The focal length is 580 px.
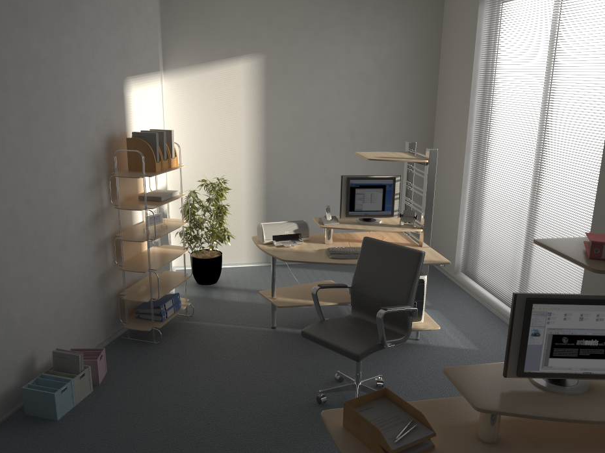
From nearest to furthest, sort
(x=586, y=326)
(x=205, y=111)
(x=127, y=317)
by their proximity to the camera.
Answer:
(x=586, y=326) < (x=127, y=317) < (x=205, y=111)

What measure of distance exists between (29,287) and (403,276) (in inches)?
96.6

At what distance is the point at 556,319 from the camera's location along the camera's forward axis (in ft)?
7.59

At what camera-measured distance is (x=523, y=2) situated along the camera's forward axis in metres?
4.93

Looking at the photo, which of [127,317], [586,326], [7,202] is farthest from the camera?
[127,317]

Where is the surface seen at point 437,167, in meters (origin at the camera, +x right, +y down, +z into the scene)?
(1.54, -0.68, 6.58)

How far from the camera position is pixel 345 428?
237 centimetres

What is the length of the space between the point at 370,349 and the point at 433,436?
1.27 metres

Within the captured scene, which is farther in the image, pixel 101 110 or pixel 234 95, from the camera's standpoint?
pixel 234 95

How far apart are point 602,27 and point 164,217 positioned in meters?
3.93

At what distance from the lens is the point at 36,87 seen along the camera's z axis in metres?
3.70

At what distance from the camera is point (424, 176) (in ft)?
16.0

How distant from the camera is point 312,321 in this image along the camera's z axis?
5148mm

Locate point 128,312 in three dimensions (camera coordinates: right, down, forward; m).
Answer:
(-1.47, 0.73, 4.86)

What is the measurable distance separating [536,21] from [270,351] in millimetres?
3454

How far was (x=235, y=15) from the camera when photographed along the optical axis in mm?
5903

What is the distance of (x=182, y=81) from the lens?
597cm

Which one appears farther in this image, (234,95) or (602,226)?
(234,95)

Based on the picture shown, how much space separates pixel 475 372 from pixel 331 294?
2.56m

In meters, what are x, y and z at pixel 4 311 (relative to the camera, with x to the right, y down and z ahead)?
(-1.86, 0.53, 3.59)

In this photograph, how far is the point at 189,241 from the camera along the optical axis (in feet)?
19.1

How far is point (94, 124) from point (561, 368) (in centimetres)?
353

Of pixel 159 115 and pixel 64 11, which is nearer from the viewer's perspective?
pixel 64 11
